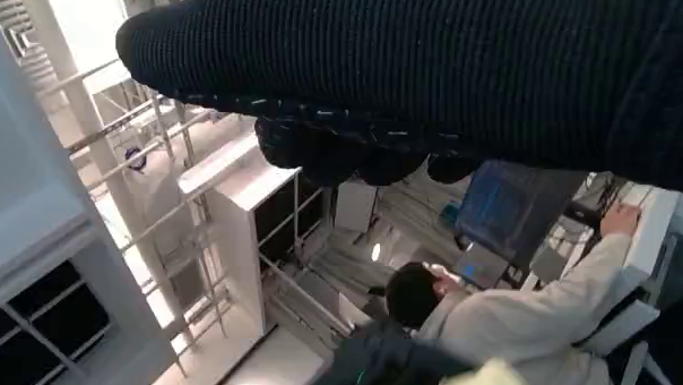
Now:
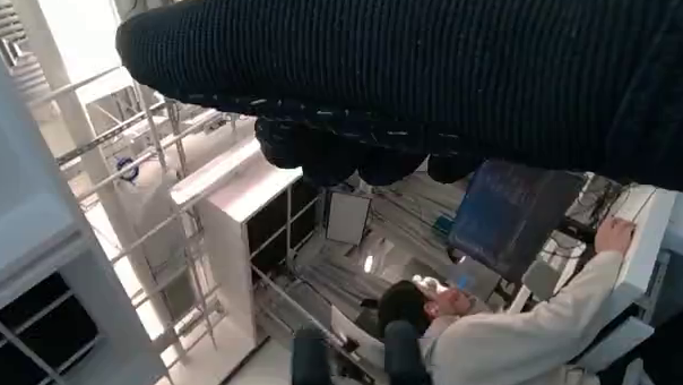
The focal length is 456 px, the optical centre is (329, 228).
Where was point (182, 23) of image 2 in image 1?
on the gripper
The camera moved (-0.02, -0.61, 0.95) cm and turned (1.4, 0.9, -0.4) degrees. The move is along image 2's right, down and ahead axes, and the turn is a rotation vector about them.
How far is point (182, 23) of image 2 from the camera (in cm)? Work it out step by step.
Same point in image 1: it moves with the camera, so can't triangulate
Depth by eye ~ 7.9 cm
